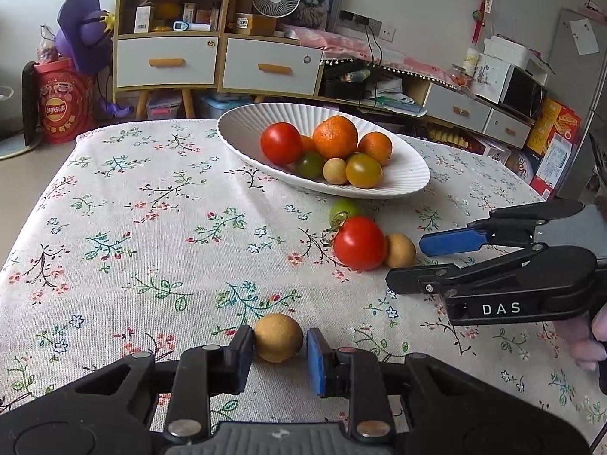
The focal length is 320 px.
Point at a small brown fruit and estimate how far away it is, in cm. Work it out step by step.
Pixel: (277, 337)
Opposite edges: (276, 313), (282, 362)
Size in the image = sqrt((282 - 276)**2 + (362 - 313)**2) = 49 px
Real size ~ 2.3 cm
Depth = focal length * real size / size in the image = 320 * 2.3 / 49 = 15.0 cm
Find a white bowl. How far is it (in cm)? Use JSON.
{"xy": [401, 173], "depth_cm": 28.6}
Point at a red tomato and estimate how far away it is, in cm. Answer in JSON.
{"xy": [359, 242], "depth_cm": 19.9}
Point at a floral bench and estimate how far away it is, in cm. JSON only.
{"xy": [126, 242], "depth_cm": 20.1}
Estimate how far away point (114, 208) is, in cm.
22.6
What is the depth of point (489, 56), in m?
1.19
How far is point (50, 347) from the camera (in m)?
0.13
